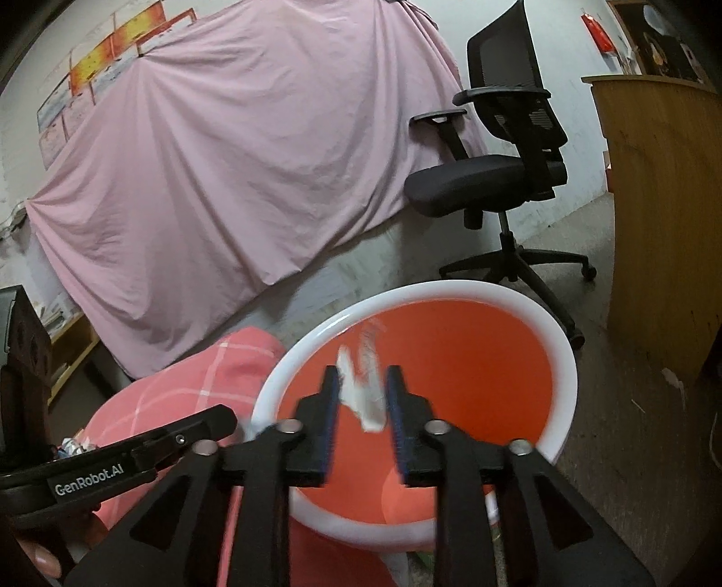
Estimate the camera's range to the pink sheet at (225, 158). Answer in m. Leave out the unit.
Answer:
0.766
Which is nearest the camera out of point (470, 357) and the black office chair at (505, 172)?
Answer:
point (470, 357)
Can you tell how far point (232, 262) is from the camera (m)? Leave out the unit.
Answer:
0.888
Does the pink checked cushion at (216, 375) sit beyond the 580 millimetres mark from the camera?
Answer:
No.
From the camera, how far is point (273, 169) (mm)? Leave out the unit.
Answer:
824
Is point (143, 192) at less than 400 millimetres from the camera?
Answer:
No.
